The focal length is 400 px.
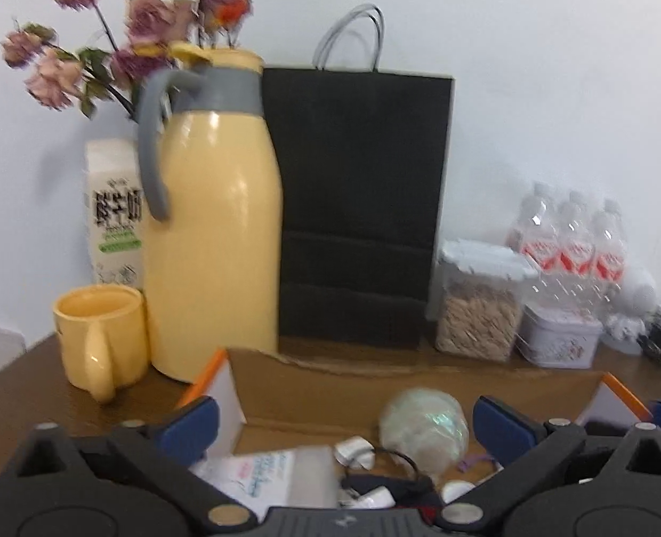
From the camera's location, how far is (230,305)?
1.139 ft

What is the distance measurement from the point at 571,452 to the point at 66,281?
0.79 m

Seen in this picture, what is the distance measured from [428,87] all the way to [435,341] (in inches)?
11.76

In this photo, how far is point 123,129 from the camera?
558mm

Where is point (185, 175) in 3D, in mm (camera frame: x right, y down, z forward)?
(-120, -78, 309)

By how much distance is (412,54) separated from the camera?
1.617 feet

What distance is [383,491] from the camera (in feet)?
0.57

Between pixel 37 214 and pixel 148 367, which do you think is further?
pixel 37 214

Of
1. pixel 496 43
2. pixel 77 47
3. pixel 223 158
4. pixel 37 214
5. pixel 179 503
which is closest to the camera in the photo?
pixel 179 503

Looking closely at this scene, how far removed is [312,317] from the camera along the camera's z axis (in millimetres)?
479

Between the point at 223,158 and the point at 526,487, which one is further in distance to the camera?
the point at 223,158

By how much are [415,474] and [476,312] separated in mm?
256

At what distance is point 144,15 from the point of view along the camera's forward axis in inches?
12.27

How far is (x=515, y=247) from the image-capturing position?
0.52 metres

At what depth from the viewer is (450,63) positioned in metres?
0.49

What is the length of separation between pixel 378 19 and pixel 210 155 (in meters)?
0.35

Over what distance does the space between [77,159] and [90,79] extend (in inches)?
10.09

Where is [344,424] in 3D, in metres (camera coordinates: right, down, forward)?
(0.011, 0.122, 0.296)

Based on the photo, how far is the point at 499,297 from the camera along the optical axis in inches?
16.85

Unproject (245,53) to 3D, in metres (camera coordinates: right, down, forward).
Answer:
(-0.078, -0.196, 0.320)

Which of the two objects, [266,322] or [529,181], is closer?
[266,322]

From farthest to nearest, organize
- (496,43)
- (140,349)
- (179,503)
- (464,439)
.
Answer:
(496,43), (140,349), (464,439), (179,503)

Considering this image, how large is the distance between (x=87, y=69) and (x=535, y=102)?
0.62 meters
